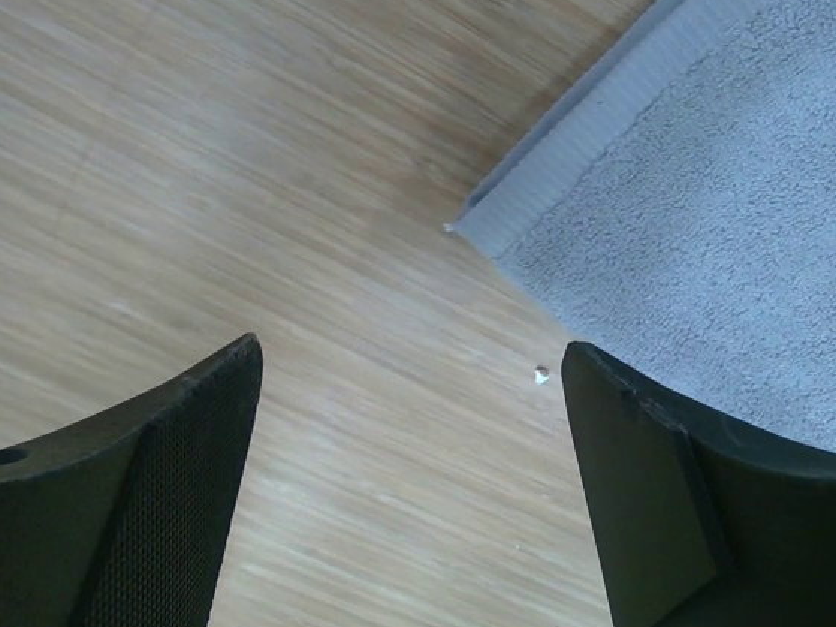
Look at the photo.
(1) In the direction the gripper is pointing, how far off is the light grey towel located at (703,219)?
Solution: 0.04 metres
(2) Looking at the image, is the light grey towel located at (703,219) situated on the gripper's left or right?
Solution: Right
